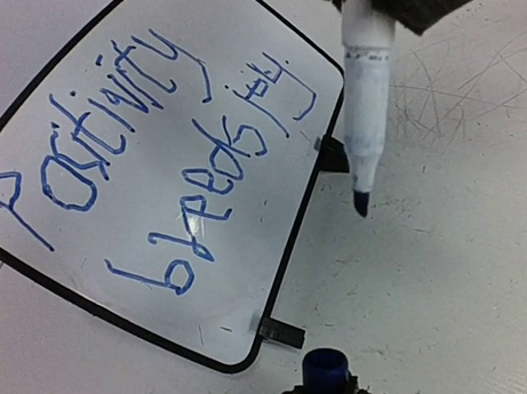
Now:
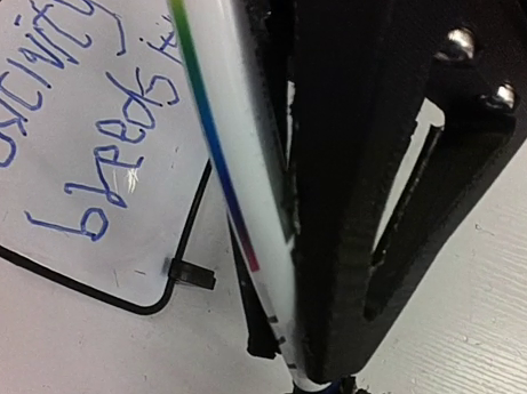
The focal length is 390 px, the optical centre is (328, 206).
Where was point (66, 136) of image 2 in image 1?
[151, 183]
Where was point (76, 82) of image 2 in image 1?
[161, 128]
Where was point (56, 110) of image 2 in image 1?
[140, 155]
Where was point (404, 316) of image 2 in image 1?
[501, 376]
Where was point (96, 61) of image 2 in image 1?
[181, 107]
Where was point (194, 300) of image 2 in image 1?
[281, 360]
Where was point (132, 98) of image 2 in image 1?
[219, 147]
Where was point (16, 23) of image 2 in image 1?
[98, 63]
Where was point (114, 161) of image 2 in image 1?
[202, 212]
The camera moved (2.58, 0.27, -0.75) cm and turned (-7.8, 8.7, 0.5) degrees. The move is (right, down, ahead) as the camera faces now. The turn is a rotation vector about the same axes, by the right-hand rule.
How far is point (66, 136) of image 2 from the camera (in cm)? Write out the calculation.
Same point in image 1: (151, 183)
Lens distortion: too large to triangulate
Depth by eye ≈ 20.7 cm
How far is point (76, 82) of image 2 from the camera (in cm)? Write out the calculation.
Same point in image 1: (161, 128)
Lens distortion: too large to triangulate
Depth by eye ≈ 21.4 cm
